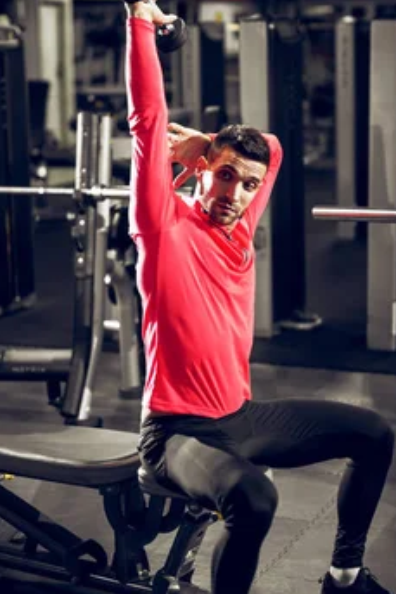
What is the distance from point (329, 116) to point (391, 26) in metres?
8.13

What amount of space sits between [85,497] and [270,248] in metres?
2.22

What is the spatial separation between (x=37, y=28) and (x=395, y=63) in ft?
28.9

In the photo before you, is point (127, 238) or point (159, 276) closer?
point (159, 276)

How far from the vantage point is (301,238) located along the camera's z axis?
5919 millimetres

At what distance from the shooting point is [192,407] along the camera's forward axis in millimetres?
2491

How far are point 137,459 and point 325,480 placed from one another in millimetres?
1207

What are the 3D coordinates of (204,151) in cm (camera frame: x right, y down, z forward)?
(1, -31, 261)

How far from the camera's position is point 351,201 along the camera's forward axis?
7800 millimetres

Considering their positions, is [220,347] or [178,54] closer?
[220,347]

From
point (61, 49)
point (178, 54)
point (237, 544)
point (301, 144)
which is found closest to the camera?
point (237, 544)

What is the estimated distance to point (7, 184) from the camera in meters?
6.01

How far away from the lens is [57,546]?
9.35ft

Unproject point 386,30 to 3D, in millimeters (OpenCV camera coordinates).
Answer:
(802, -1133, 5196)

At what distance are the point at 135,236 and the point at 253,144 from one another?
31 cm

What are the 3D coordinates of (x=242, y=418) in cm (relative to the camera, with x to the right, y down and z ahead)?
(9, 25, 256)

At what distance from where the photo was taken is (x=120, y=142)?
7143 millimetres

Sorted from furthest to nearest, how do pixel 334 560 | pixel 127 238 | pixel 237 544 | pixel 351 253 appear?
pixel 351 253
pixel 127 238
pixel 334 560
pixel 237 544

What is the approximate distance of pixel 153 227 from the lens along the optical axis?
2404 millimetres

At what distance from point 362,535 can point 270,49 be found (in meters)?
3.17

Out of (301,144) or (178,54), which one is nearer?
(301,144)

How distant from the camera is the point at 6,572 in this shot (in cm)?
309

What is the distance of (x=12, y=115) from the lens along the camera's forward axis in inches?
238
